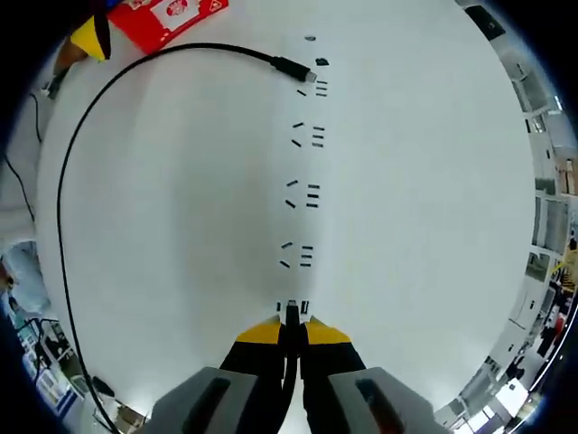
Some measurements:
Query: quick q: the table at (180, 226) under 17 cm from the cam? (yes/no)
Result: yes
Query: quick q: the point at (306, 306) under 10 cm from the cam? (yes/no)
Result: no
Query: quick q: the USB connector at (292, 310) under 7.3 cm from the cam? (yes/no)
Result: no
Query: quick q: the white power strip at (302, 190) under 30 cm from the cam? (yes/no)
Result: yes
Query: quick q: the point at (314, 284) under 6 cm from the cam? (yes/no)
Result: no
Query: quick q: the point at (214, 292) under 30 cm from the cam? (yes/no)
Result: yes
